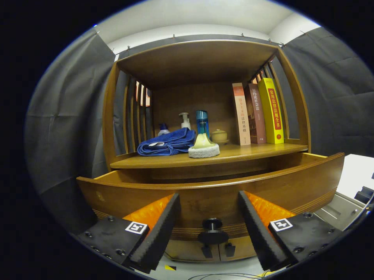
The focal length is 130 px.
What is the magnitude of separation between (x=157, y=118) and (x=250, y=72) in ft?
2.016

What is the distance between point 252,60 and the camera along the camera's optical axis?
0.406 m

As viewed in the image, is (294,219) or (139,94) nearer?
(294,219)

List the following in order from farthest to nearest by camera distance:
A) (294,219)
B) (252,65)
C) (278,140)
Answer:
(252,65), (278,140), (294,219)

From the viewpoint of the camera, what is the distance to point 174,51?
0.361 meters

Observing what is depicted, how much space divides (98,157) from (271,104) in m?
1.278

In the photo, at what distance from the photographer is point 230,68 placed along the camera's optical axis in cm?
50.8

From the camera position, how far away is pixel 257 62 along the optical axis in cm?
41.1

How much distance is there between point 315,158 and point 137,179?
0.578 meters

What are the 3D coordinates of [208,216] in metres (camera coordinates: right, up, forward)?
(0.026, -0.126, 0.151)

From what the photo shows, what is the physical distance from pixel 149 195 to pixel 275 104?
512 mm

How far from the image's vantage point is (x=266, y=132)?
46.0 cm

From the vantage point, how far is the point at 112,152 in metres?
0.368

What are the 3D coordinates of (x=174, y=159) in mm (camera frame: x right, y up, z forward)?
(-34, -61, 345)

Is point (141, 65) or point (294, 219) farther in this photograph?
point (141, 65)

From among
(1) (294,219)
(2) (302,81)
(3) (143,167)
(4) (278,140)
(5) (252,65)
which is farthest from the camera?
(2) (302,81)

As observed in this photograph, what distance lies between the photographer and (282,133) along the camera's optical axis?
38.0 centimetres

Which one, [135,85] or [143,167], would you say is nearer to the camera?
[143,167]

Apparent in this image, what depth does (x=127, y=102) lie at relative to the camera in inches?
18.18

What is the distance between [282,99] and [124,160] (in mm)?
630

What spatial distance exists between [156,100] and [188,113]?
0.233 m

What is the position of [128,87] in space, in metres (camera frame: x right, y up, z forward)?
(-0.262, 0.259, 0.470)

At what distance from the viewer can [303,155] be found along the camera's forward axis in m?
0.244
